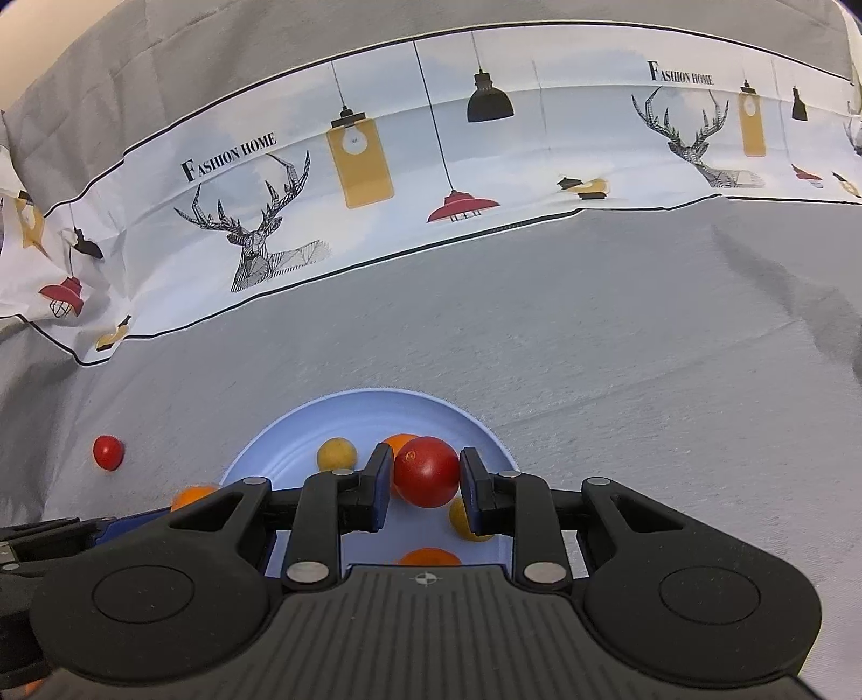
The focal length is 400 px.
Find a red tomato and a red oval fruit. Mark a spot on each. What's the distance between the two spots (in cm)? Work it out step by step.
Red tomato: pixel (426, 475), depth ≈ 13.2 cm
Red oval fruit: pixel (109, 450), depth ≈ 27.5 cm
Offset in the image plane ≈ 29.2 cm
Depth offset = 27.5 - 13.2 = 14.3 cm
Straight-line distance = √(offset in the image plane² + depth offset²) = √(29.2² + 14.3²) = 32.5 cm
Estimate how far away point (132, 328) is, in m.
0.395
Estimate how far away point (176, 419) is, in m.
0.310
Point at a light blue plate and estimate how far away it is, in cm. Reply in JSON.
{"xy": [363, 417], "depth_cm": 26.6}
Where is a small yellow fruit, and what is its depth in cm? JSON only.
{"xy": [336, 453], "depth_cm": 24.3}
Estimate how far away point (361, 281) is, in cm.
37.7
